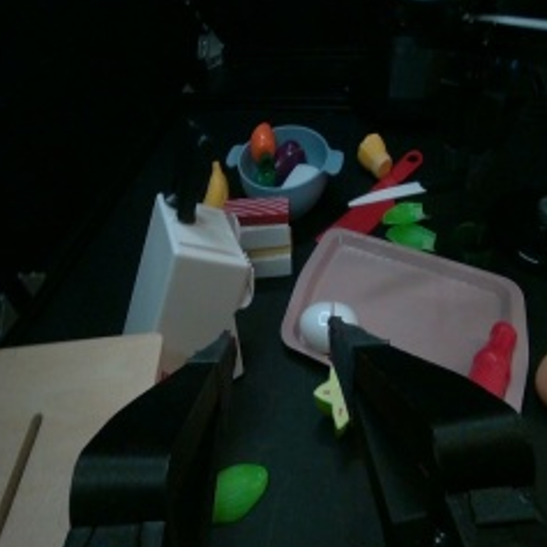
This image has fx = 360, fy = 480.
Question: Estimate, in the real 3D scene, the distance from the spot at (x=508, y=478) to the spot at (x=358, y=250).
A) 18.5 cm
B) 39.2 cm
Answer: B

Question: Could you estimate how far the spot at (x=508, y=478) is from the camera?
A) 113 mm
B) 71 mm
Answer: B

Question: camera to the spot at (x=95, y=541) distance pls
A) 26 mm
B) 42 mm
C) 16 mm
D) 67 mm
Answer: D

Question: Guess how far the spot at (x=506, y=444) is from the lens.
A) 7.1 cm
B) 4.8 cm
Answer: A

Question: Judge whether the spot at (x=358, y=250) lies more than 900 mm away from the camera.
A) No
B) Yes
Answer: A

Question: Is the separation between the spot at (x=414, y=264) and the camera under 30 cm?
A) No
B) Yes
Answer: A

